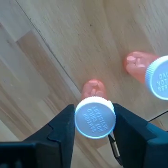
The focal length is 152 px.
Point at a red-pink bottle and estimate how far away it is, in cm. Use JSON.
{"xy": [92, 87], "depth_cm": 14.7}
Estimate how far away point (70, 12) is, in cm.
13.1
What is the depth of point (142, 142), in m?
0.063
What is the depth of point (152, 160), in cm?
5.7
